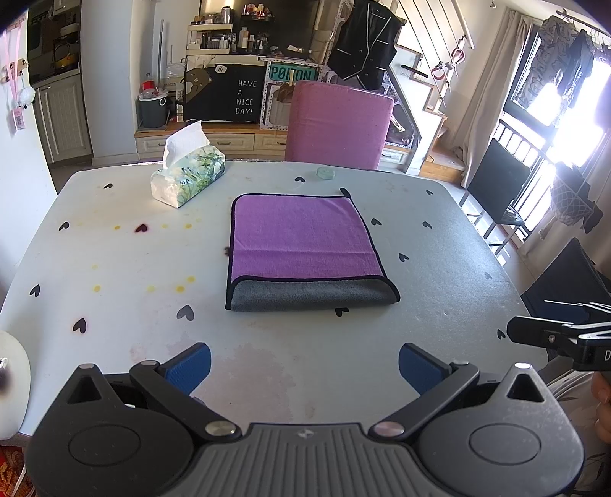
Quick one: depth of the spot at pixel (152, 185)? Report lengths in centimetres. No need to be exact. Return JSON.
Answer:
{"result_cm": 53}
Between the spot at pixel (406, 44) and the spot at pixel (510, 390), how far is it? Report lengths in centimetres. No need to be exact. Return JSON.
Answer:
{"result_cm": 237}
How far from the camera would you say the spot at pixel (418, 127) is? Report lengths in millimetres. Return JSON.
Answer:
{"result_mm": 2095}
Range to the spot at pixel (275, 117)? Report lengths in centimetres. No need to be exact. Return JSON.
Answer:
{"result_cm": 190}
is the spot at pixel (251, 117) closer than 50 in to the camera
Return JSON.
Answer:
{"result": false}
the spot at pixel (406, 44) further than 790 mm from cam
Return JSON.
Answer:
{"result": true}
